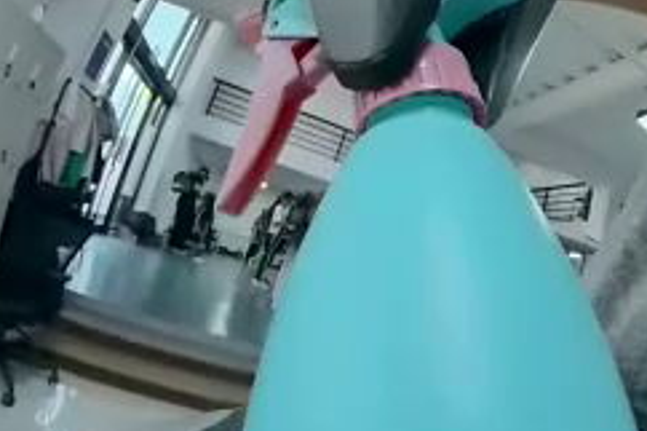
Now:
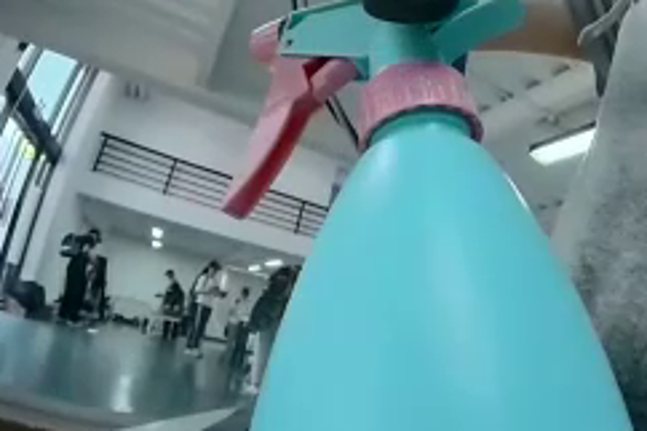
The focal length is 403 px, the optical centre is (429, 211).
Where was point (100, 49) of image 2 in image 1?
[211, 0]
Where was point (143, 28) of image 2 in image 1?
out of view
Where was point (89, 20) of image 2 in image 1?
out of view
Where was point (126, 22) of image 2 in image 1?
out of view
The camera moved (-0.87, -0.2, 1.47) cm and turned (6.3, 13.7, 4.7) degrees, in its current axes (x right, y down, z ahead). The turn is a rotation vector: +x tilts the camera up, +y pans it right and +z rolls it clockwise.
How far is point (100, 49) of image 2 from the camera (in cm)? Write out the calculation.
In image 1: (211, 0)
Lens distortion: too large to triangulate
Depth: about 230.5 cm
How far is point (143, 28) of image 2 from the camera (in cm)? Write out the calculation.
In image 1: out of view, so can't triangulate
Depth: about 235.7 cm
